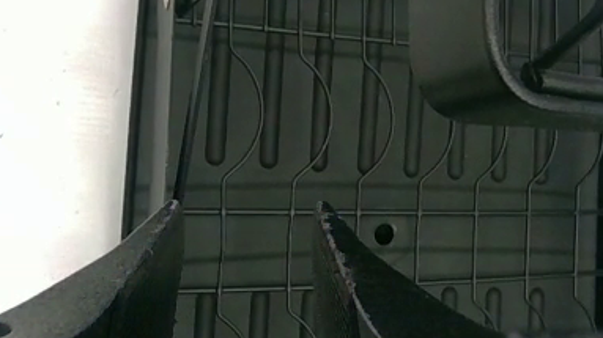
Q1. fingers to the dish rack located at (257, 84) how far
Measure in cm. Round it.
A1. around 19 centimeters

